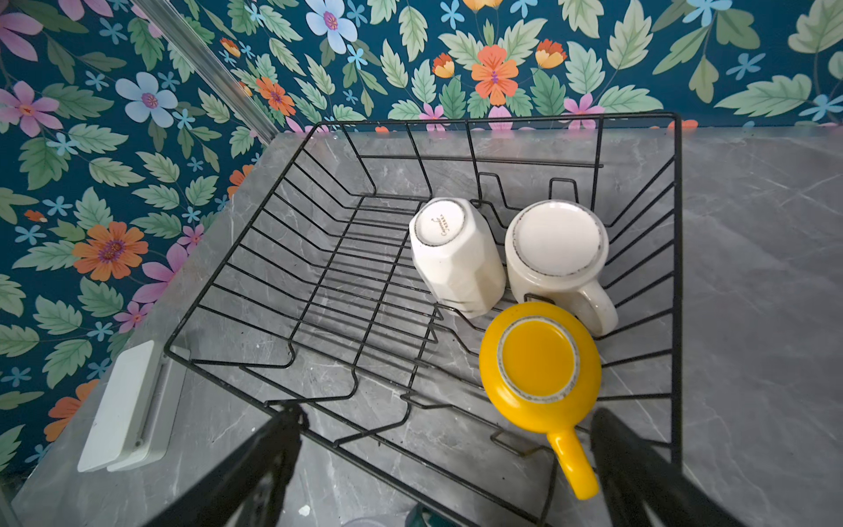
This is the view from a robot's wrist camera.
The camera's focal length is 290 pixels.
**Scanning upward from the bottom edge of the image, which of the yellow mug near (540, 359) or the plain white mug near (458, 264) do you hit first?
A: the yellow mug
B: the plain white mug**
A

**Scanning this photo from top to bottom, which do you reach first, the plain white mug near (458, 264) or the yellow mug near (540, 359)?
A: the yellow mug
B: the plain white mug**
B

